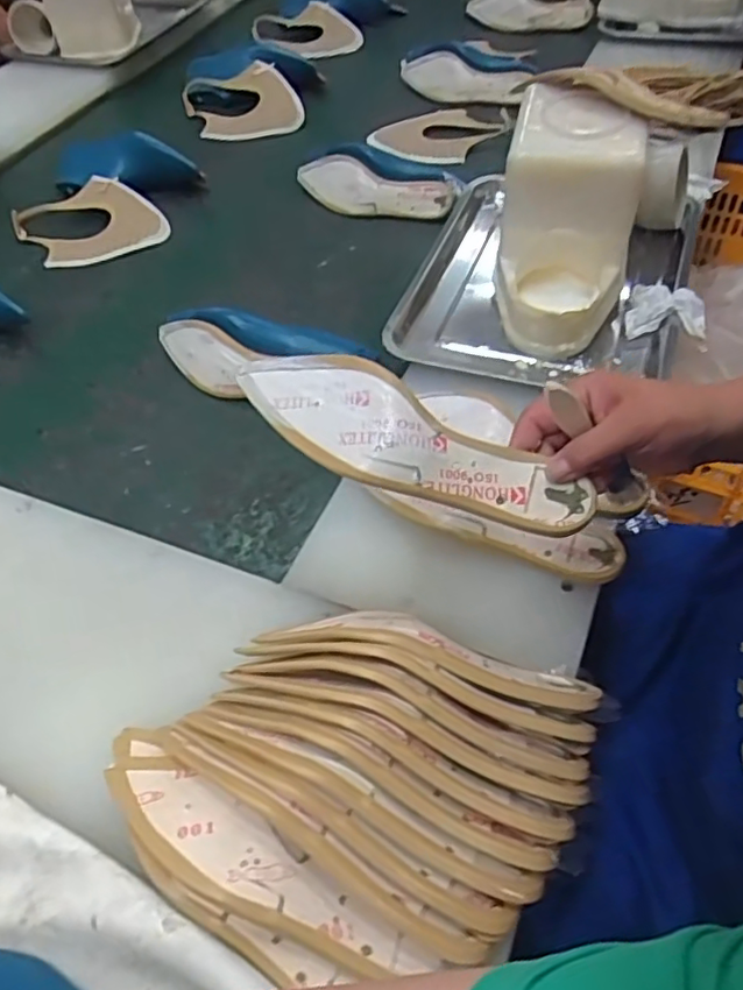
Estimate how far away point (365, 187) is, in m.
0.995
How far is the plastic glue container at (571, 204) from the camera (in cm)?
70.5
